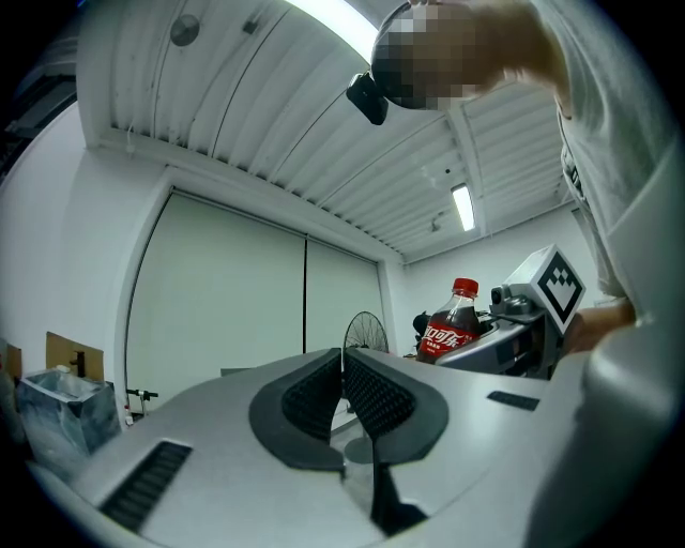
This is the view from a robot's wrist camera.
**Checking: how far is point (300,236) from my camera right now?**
6.8ft

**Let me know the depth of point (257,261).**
5.3ft

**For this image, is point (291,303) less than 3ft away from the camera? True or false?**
false

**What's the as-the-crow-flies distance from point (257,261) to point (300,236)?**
2.3ft

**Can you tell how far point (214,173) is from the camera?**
4.0ft

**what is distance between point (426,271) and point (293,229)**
9.1ft

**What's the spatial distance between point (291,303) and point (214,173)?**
5.3ft

